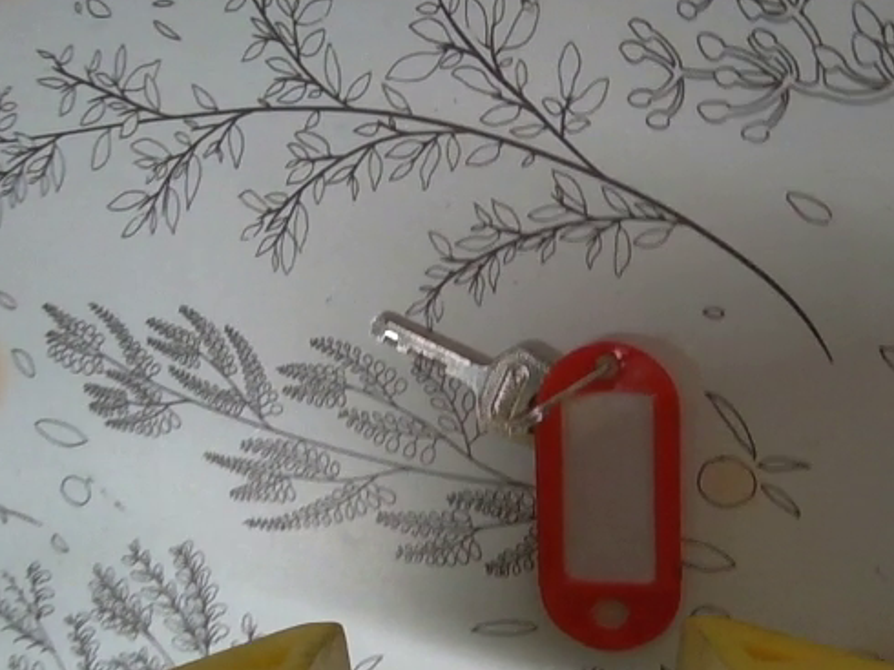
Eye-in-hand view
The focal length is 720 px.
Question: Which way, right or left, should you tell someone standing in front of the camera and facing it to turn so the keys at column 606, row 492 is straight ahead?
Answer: Left

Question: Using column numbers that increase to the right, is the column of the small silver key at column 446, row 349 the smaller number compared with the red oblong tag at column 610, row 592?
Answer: Yes

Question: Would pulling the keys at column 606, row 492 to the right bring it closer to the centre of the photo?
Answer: No

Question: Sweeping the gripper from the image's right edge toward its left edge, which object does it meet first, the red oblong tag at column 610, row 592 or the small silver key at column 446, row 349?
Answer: The red oblong tag

